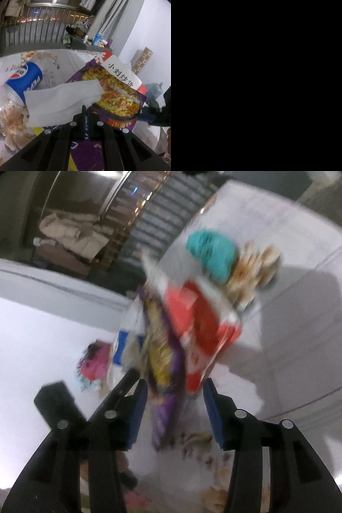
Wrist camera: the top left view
Q: The grey cabinet seen at (79, 44) is how far from the floor seen at (63, 63)?
A: 79.8 cm
Q: The balcony railing seen at (38, 26) is how far from pixel (108, 37)?
A: 164.0 cm
Q: Pixel (144, 57) is how far from pixel (54, 38)?
A: 214.0 cm
Q: Pixel (109, 47) is how far from pixel (105, 35)?
A: 33.7 cm
Q: Pixel (66, 134) is how far from pixel (130, 28)?
A: 146.1 cm
Q: The floor seen at (63, 63) closer than the grey cabinet seen at (79, 44)?
A: yep
Q: What's the camera depth reading for pixel (144, 57)?
A: 113.0 cm
